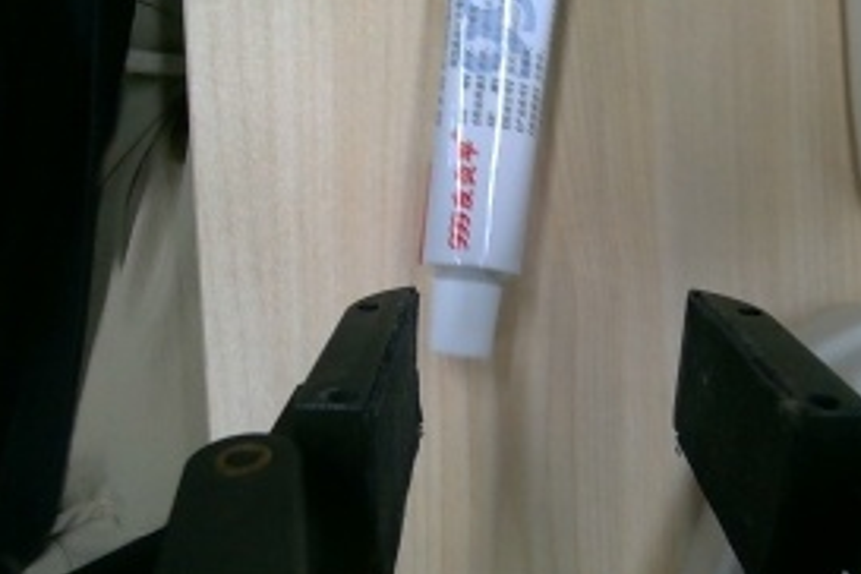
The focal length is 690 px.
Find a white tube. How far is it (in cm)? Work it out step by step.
Location: (490, 42)
Edges: (436, 127), (537, 136)
Span in pixels = √((537 − 436)² + (136 − 127)²) = 101 px
True span ≈ 2.1 cm
Depth = focal length × true span ÷ span in pixels = 690 × 2.1 ÷ 101 = 14.3 cm
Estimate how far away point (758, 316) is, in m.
0.09
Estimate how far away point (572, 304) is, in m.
0.16
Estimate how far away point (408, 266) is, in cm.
15.8
